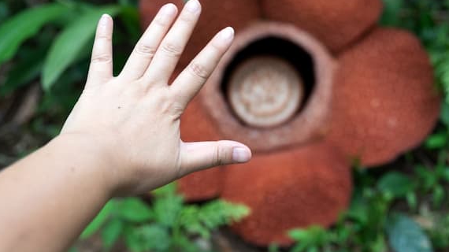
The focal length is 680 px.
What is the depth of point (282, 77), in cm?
171.4
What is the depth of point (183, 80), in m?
1.08
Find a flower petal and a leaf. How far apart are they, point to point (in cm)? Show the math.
Flower petal: pixel (384, 97), depth ≈ 152.9 cm
Leaf: pixel (72, 42), depth ≈ 146.8 cm
Gap in the image plane ≈ 70.2 cm
Depth gap = 152.9 - 146.8 = 6.1 cm
Distance = √(gap in the image plane² + depth gap²) = √(70.2² + 6.1²) = 70.5 cm
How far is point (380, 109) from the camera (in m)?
1.53
